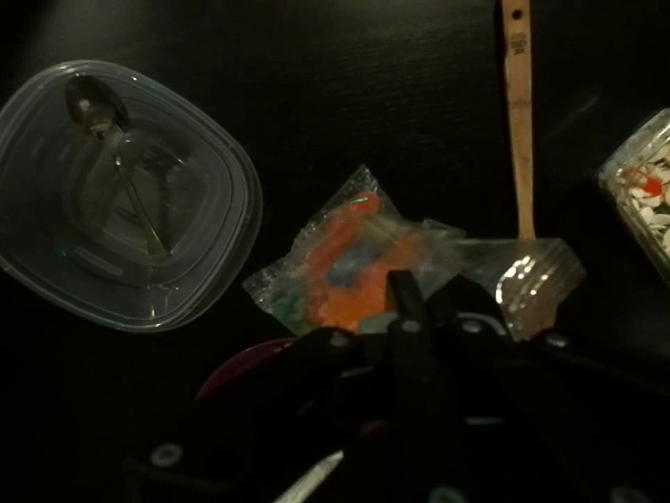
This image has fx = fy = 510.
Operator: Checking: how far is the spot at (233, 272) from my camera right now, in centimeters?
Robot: 35.6 cm
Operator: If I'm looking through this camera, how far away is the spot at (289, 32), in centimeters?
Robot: 40.0 cm
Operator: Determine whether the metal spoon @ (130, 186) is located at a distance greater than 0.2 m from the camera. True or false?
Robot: True
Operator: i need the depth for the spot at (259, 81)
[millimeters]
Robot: 404 mm
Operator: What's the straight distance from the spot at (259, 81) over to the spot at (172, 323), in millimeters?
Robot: 200 mm
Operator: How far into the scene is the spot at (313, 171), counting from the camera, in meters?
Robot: 0.426 m
